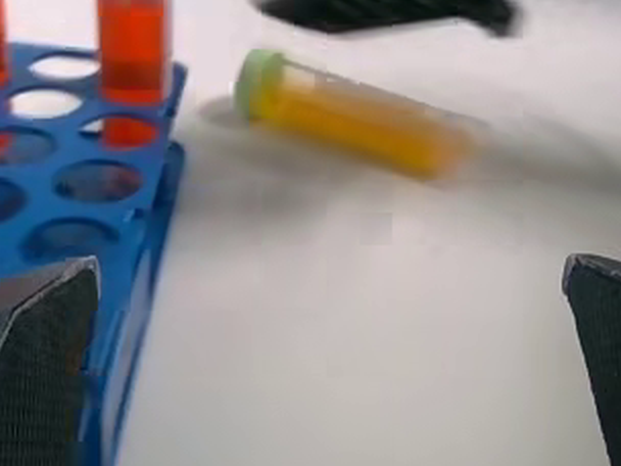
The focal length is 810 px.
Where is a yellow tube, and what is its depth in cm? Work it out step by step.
Location: (352, 113)
Edge pixels: (237, 77), (459, 159)
Size in the image = sqrt((459 - 237)^2 + (159 - 77)^2) = 237 px
Actual size ≈ 11.0 cm
Depth = focal length * actual size / size in the image = 810 * 11.0 / 237 = 37.6 cm
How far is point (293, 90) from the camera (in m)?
0.377
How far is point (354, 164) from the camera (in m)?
0.362
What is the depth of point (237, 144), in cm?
37.1
